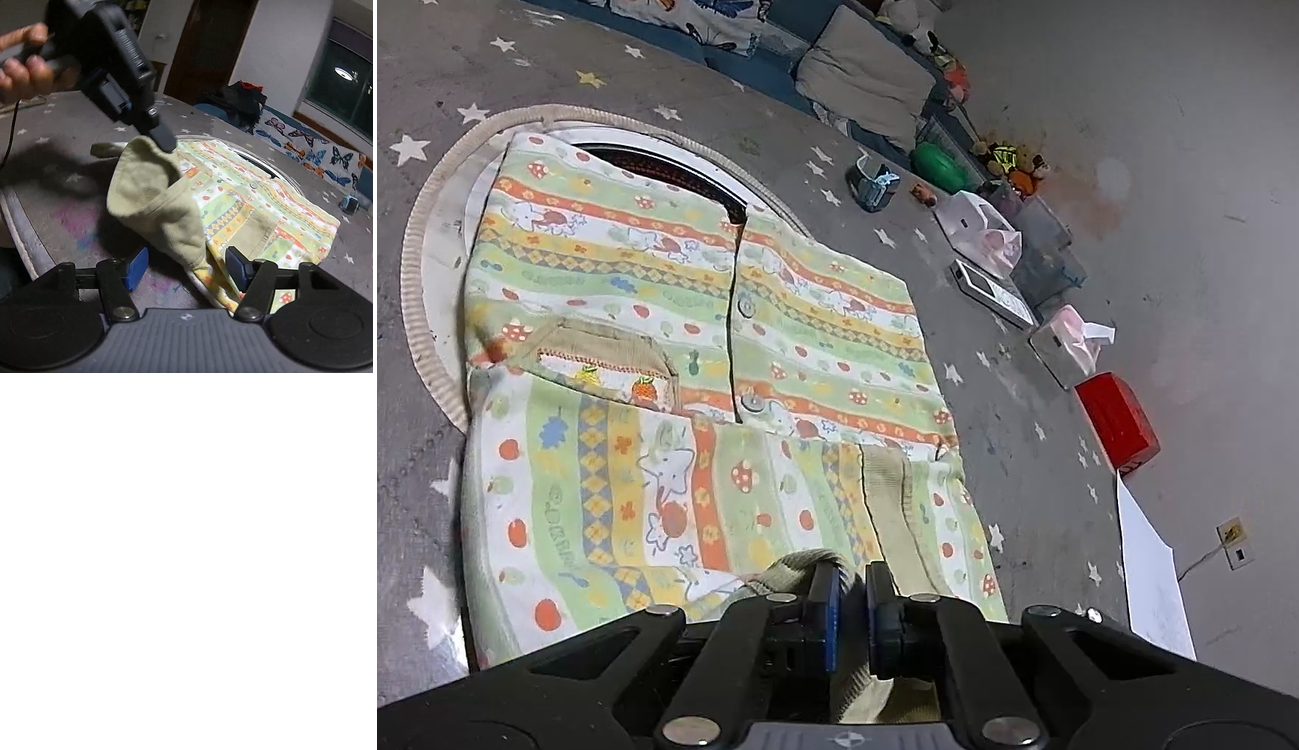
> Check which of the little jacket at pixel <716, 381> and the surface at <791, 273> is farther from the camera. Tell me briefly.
Looks like the surface at <791, 273>.
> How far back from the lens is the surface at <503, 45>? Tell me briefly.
Roughly 31.7 cm from the viewpoint.
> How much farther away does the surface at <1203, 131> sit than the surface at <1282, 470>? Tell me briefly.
28.3 cm behind.
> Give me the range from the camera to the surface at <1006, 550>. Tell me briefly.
Somewhere near 37.2 cm.
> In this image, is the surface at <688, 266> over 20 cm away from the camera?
yes
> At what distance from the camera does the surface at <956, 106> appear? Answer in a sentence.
Its depth is about 235.7 cm.
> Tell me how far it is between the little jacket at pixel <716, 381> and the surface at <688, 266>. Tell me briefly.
About 8.3 cm, straight-line.
